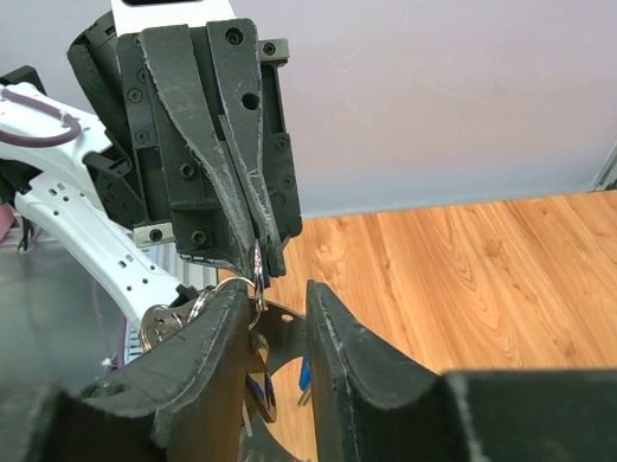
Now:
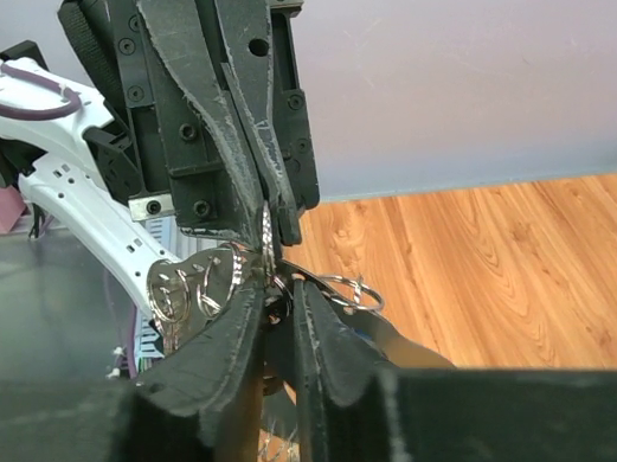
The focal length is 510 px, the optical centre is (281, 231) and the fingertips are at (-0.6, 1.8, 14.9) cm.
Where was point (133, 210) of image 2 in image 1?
[136, 236]
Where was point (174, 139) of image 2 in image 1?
[175, 176]
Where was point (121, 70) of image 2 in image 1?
[129, 114]
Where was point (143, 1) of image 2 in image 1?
[151, 60]
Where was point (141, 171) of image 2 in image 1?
[144, 201]
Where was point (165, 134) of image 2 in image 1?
[167, 172]
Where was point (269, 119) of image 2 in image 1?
[259, 167]
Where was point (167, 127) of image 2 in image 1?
[169, 166]
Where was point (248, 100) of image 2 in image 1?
[241, 149]
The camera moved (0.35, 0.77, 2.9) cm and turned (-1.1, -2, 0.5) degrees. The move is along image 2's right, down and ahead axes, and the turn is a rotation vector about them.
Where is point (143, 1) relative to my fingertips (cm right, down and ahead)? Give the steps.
In image 1: (151, 60)
Lens distortion: small
Corrected for the turn = (151, 60) rotated by (1.1, 2, -0.5) degrees = (167, 52)
Disparity in y = 52 − 1 = 51 px
Pixels from centre = 52 − 231 = -179 px
Depth = (focal length × move down − pixels from centre × move ahead) / disparity = (510 × 0.77 − (-179) × 2.9) / 51 = (392.7 − (-519.1)) / 51 = 911.8 / 51 = 17.9 cm
Right of the camera = (x − centre x) × depth / focal length = (143 − 281) × 17.9 / 510 = -4.8 cm
Down from the camera = (y − centre y) × depth / focal length = (1 − 231) × 17.9 / 510 = -8.1 cm
From the fingertips = (right, down, depth) − fingertips = (-4.8, -8.1, 17.9) − (-0.6, 1.8, 14.9) = (-4.2, -9.9, 3.0) cm
If I closed now, would that point be between the fingertips? no
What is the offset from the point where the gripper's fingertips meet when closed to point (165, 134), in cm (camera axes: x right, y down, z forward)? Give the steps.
In image 1: (167, 172)
Lens distortion: small
Corrected for the turn = (167, 172) rotated by (1.1, 2, -0.5) degrees = (185, 163)
Disparity in y = 163 − 134 = 29 px
Pixels from centre = 163 − 231 = -68 px
Depth = (focal length × move down − pixels from centre × move ahead) / disparity = (510 × 0.77 − (-68) × 2.9) / 29 = (392.7 − (-197.2)) / 29 = 589.9 / 29 = 20.3 cm
Right of the camera = (x − centre x) × depth / focal length = (165 − 281) × 20.3 / 510 = -4.6 cm
Down from the camera = (y − centre y) × depth / focal length = (134 − 231) × 20.3 / 510 = -3.9 cm
From the fingertips = (right, down, depth) − fingertips = (-4.6, -3.9, 20.3) − (-0.6, 1.8, 14.9) = (-4.0, -5.7, 5.4) cm
If I closed now, would that point be between the fingertips? no
